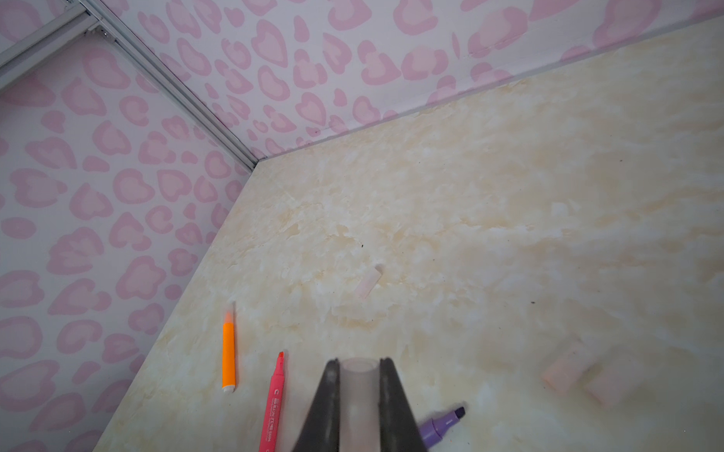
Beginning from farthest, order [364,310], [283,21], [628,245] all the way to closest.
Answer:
1. [283,21]
2. [364,310]
3. [628,245]

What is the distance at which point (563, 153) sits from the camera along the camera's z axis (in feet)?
0.936

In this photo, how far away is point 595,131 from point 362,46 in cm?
34.8

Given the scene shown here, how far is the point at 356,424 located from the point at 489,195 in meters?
0.291

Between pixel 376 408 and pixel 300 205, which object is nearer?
pixel 376 408

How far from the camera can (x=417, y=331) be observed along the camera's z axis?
0.858 feet

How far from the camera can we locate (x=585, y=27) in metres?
0.344

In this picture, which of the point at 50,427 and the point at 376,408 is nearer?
the point at 376,408

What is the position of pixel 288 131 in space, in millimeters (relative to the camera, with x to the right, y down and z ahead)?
(-182, -219, 639)

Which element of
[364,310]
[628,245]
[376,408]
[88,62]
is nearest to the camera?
[376,408]

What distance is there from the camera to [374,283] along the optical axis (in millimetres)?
314

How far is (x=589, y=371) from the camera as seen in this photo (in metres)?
0.187

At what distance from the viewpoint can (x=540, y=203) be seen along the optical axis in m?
0.268

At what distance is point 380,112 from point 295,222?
0.268m

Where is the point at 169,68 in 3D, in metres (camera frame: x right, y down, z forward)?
(-0.441, -0.337, 0.584)

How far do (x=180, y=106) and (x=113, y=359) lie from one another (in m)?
0.541

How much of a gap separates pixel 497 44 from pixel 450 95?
0.284 ft

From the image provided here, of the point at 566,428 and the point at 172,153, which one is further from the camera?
the point at 172,153

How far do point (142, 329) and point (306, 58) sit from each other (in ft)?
2.072

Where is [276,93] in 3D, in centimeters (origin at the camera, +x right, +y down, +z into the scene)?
(-18.7, -26.8, 56.1)

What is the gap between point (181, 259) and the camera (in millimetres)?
621

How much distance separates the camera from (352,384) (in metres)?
0.078

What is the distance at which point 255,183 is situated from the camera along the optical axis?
64.5 centimetres
